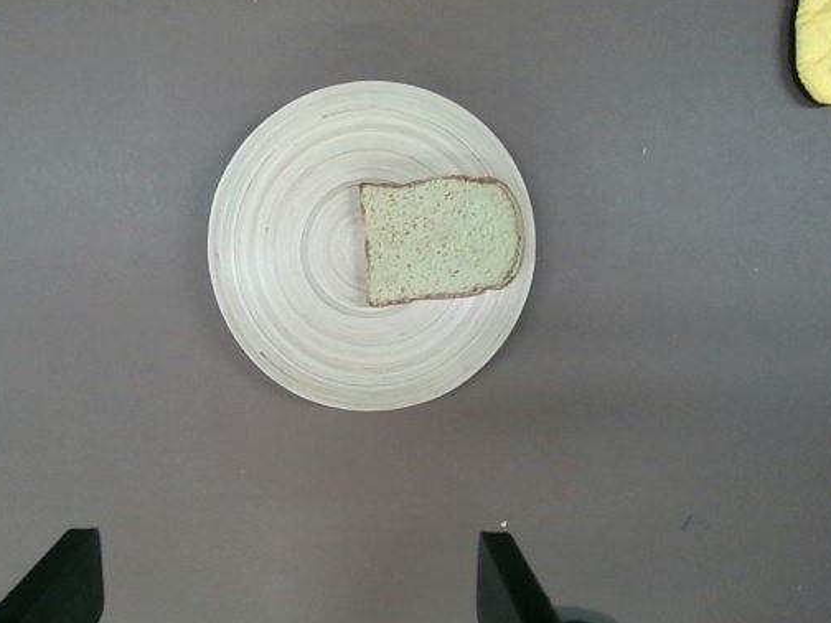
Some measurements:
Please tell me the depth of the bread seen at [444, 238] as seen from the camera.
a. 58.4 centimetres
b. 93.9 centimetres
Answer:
a. 58.4 centimetres
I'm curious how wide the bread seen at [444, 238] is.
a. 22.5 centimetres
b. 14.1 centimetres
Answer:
b. 14.1 centimetres
